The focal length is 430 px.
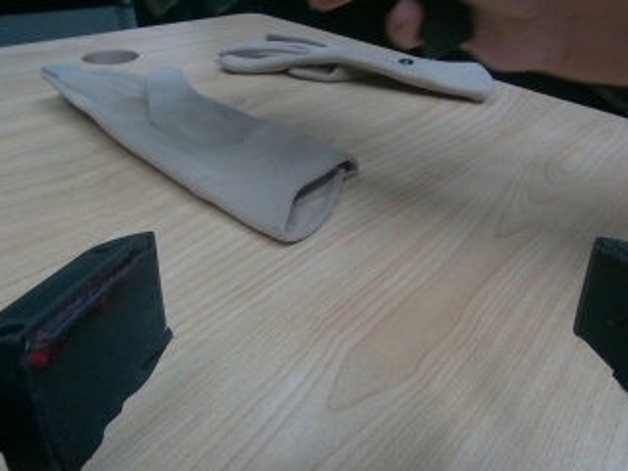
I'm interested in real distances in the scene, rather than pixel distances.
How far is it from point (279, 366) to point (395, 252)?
8.2 centimetres

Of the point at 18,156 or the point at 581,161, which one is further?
the point at 581,161

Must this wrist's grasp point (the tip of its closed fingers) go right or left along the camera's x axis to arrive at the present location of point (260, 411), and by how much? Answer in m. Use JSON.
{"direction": "left", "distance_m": 0.031}

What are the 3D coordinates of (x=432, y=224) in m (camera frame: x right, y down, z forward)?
(0.062, -0.006, 0.219)

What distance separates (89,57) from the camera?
414 millimetres

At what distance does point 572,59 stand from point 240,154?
0.171 metres

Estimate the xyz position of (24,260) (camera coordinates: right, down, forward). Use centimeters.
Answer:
(-12.4, 1.1, 18.6)

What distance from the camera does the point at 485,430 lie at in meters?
0.133

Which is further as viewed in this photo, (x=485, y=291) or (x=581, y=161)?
(x=581, y=161)

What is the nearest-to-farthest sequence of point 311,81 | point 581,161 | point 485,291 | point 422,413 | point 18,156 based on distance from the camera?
1. point 422,413
2. point 485,291
3. point 18,156
4. point 581,161
5. point 311,81

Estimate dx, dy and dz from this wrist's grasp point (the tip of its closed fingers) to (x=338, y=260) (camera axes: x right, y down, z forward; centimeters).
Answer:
(-0.3, 0.4, 8.1)

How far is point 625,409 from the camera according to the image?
0.140 meters

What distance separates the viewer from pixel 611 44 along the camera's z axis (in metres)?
0.156

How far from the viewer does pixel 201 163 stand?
0.243 m

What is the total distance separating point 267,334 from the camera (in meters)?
0.160

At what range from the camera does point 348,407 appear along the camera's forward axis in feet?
0.452

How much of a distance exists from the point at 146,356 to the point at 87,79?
290mm

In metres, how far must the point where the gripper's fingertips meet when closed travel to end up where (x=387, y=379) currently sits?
0.055

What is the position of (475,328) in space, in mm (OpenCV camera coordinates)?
(64, 37, 166)

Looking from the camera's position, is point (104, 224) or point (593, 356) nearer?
point (593, 356)

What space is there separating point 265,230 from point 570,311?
0.139 meters

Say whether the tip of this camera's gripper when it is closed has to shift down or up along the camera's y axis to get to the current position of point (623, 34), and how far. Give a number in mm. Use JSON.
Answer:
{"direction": "up", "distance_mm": 82}

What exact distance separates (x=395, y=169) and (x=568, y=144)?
14.2 centimetres

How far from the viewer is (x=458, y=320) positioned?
16.9 centimetres

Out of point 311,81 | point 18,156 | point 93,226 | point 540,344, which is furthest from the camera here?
point 311,81

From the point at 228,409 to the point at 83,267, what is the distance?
3.19 inches

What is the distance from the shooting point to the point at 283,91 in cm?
36.0
